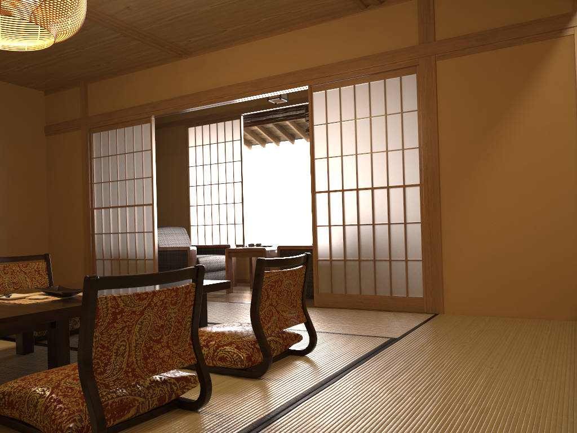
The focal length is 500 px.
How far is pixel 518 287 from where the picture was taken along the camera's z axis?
3.55m

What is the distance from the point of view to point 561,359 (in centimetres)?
243

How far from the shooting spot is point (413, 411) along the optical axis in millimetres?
1795

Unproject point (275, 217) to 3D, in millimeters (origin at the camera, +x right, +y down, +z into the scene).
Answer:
(-347, -250, 13681)

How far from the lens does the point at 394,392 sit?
6.60 ft

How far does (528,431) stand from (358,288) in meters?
4.95

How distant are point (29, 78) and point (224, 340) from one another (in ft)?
15.7

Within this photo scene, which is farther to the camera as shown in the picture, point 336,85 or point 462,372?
point 336,85

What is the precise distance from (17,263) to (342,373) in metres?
4.97

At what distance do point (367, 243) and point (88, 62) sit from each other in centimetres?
413

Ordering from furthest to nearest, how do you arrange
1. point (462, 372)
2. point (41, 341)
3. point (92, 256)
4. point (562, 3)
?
point (92, 256) → point (562, 3) → point (41, 341) → point (462, 372)

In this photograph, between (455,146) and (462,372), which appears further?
(455,146)

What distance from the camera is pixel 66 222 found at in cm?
605

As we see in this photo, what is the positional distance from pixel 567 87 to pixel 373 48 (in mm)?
1471

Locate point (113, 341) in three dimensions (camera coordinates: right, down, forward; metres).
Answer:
(-0.55, 0.36, 1.57)

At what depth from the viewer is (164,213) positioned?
7.53 metres

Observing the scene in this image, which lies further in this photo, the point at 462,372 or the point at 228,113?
the point at 228,113

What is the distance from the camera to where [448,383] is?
2.12 m

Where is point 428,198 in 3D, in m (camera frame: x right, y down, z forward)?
(1.08, -0.22, 3.86)

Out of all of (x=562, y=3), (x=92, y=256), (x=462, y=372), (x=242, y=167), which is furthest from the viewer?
(x=242, y=167)

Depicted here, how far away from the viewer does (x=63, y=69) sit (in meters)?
5.43

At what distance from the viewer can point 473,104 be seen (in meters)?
3.70

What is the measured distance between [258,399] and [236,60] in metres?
3.62
